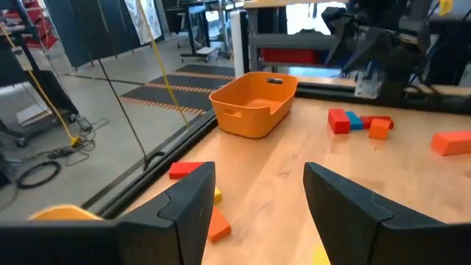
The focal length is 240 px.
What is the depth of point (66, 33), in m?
4.121
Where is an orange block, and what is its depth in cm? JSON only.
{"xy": [450, 142], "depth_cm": 39.5}
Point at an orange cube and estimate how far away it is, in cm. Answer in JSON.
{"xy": [380, 124], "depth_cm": 45.6}
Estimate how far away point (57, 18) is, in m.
3.957
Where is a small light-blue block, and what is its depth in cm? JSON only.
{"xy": [355, 121], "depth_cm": 49.8}
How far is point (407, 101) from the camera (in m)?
0.552
